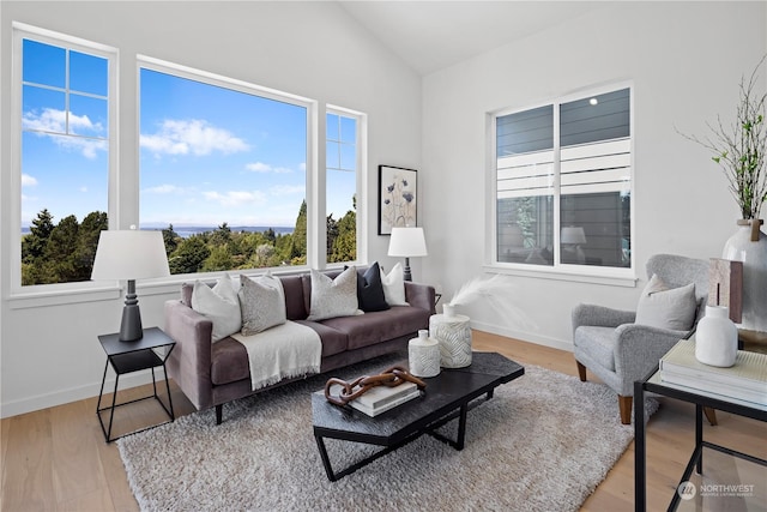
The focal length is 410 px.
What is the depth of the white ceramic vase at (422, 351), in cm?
222.5
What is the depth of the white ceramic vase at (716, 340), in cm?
134.0
